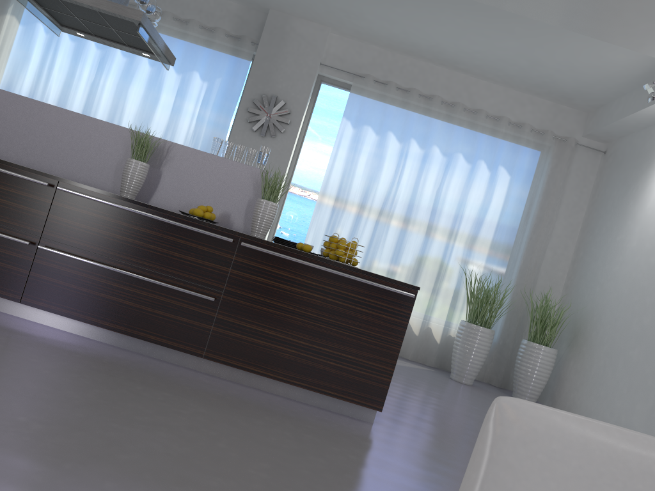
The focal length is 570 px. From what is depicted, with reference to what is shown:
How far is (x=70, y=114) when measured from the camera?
3765mm

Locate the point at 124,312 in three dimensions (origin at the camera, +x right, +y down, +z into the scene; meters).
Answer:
(-1.17, 0.39, 3.28)

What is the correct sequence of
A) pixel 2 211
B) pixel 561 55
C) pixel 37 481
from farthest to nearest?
1. pixel 561 55
2. pixel 2 211
3. pixel 37 481

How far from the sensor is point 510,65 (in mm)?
6263

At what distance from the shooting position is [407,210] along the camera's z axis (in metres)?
6.74

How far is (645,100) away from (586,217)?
1.63m

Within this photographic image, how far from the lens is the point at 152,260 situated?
3.29 meters

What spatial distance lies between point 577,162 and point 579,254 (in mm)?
1139

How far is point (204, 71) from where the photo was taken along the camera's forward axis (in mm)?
6715

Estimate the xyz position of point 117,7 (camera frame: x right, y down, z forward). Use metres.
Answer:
(-1.43, -1.61, 3.85)

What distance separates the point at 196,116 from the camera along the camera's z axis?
6701 mm

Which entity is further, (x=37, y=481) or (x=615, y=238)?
(x=615, y=238)

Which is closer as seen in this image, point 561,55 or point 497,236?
point 561,55

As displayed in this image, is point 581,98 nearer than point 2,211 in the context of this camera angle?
No

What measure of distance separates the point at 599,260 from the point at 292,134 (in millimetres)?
3719

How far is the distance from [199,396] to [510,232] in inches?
195

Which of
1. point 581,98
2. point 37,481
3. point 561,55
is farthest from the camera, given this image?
point 581,98

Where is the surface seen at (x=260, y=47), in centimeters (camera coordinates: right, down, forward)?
(-79, -233, 669)

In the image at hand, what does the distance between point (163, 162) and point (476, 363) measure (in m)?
4.00

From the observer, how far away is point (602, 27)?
441cm

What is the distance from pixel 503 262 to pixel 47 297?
202 inches

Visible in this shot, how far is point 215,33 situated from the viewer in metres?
6.72

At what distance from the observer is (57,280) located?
327 cm
